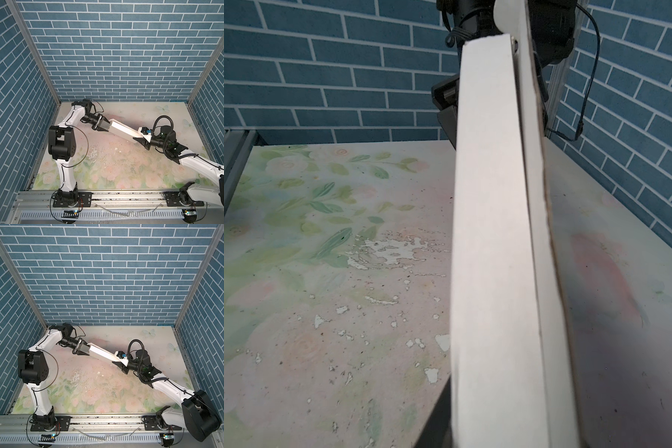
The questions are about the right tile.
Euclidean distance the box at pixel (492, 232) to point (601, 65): 700 millimeters.
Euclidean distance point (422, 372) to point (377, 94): 572 millimeters.
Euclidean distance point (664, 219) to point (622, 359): 342 millimeters.
